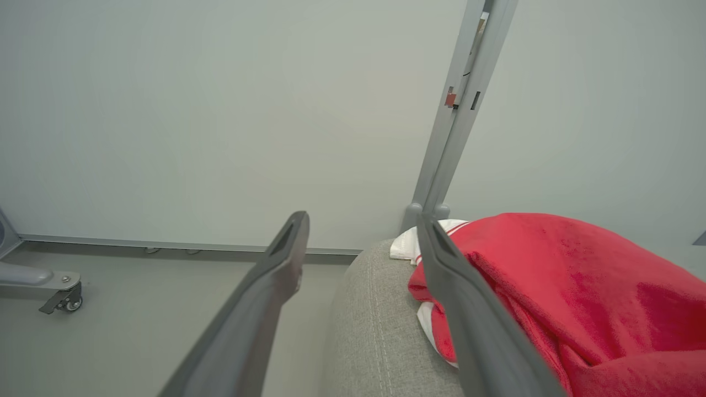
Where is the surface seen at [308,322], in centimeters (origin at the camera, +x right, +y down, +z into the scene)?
(-9.9, 28.2, 60.9)

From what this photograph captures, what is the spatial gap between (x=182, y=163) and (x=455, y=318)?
0.618 metres

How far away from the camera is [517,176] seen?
621 mm

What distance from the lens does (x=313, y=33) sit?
0.447 meters

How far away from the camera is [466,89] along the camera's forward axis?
517 mm

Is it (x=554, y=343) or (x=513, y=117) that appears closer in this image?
(x=554, y=343)

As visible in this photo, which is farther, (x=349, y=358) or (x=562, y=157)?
(x=562, y=157)

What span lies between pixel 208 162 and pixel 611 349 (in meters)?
0.623

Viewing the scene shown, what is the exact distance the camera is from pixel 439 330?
21.6cm

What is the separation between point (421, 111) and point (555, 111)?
0.281 metres

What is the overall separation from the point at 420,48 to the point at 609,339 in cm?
47.4

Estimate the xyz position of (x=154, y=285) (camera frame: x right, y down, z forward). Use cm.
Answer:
(-47.7, 21.2, 63.9)

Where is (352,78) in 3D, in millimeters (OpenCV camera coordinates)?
(0, -219, 490)

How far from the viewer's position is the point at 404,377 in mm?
223

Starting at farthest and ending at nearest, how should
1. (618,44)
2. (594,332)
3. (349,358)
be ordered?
(618,44), (349,358), (594,332)

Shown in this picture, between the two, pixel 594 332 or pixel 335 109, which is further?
pixel 335 109

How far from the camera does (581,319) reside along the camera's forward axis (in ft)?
0.544

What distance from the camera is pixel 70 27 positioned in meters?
0.405

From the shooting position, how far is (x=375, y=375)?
23.6 cm

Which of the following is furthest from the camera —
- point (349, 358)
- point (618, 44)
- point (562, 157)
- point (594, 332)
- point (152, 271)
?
point (152, 271)

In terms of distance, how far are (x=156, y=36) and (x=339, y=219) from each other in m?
0.487

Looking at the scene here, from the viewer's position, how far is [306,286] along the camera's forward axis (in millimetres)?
689

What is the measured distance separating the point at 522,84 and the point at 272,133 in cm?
49.5
